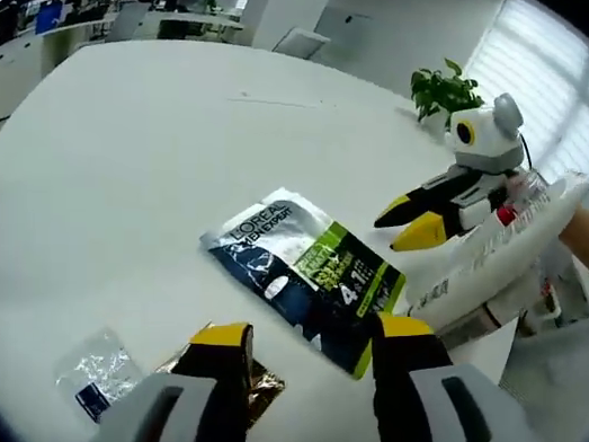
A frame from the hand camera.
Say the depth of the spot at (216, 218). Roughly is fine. 19 centimetres
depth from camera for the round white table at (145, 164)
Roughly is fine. 20 centimetres
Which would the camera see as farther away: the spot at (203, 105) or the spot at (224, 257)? The spot at (203, 105)
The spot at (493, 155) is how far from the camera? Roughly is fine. 16 centimetres
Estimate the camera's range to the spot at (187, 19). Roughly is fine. 131 centimetres
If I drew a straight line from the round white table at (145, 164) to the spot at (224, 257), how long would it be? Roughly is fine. 13 centimetres
